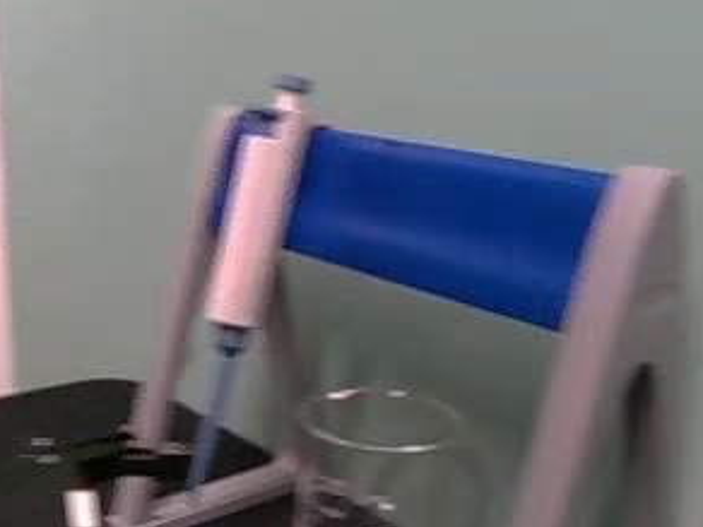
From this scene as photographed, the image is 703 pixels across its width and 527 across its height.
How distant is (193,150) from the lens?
0.77 meters

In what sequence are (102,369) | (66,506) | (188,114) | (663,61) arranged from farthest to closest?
(102,369) > (188,114) > (663,61) > (66,506)

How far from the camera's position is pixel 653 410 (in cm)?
42.8

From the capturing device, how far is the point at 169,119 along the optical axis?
79.3 centimetres

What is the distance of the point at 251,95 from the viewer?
707mm

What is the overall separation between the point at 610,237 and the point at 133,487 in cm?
34.4

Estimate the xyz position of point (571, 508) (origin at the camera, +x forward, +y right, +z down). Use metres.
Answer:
(0.393, 0.092, 0.103)

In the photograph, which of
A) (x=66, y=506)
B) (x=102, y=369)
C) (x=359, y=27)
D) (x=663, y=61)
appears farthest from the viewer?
(x=102, y=369)

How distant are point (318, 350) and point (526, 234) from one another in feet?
0.97

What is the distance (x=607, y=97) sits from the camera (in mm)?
497

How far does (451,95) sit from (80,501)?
0.32 metres

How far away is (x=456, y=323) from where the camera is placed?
0.59 meters

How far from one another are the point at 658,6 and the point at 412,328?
24.3cm

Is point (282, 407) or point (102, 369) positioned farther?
point (102, 369)

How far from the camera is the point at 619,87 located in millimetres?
492

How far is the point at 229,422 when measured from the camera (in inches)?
30.48

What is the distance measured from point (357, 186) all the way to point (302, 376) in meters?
0.25

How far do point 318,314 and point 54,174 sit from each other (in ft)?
1.33

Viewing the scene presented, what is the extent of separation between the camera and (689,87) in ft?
1.52

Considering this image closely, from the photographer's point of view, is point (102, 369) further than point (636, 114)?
Yes

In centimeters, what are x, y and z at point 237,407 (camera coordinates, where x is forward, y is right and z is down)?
(76.4, -9.4, 11.9)

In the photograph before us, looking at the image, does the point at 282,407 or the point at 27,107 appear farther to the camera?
the point at 27,107

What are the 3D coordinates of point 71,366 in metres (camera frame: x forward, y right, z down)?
(0.995, -0.301, 0.111)
